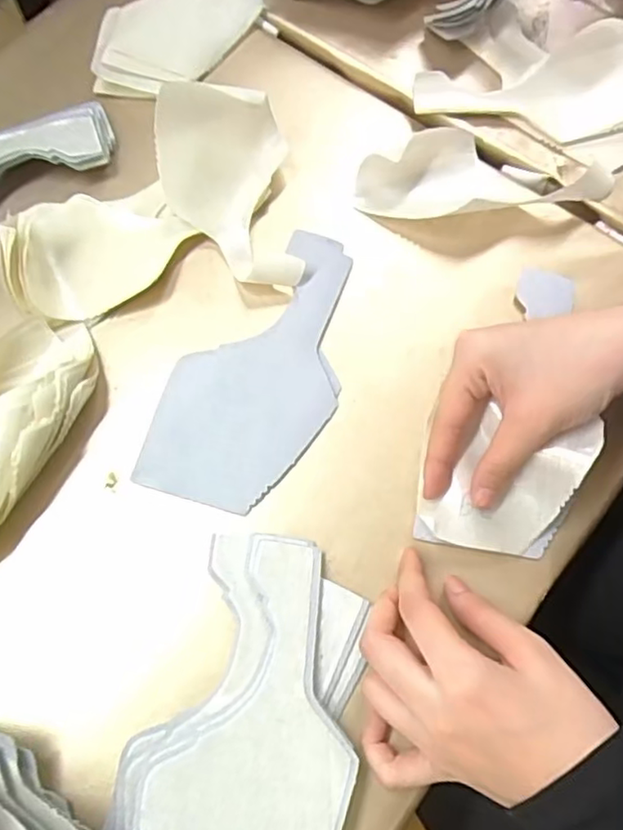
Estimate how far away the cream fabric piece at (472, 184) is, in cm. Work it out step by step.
Endpoints: (354, 204), (614, 176)
Actual size ≈ 17.4 cm
Apparent size = √((614 - 354)² + (204 - 176)²) = 262 px
Focal length ≈ 640 px
Distance from the camera = focal length × actual size / apparent size = 640 × 17.4 / 262 = 42.5 cm
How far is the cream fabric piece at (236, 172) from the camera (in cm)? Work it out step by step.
Endpoints: (211, 84), (240, 282)
Actual size ≈ 12.3 cm
Apparent size = √((240 - 211)² + (282 - 84)²) = 200 px
Distance from the camera = focal length × actual size / apparent size = 640 × 12.3 / 200 = 39.4 cm
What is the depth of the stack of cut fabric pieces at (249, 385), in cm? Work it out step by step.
Endpoints: (341, 243), (138, 485)
Actual size ≈ 18.9 cm
Apparent size = √((341 - 138)² + (485 - 243)²) = 316 px
Distance from the camera = focal length × actual size / apparent size = 640 × 18.9 / 316 = 38.3 cm
